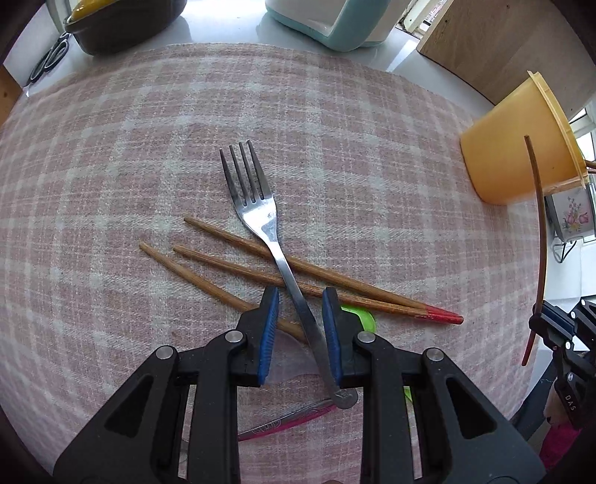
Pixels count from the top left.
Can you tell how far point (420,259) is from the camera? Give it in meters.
0.160
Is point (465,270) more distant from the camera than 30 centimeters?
no
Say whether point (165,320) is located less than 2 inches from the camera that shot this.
no
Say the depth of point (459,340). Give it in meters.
0.158
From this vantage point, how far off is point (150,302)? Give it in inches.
4.4
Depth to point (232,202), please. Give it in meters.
0.135
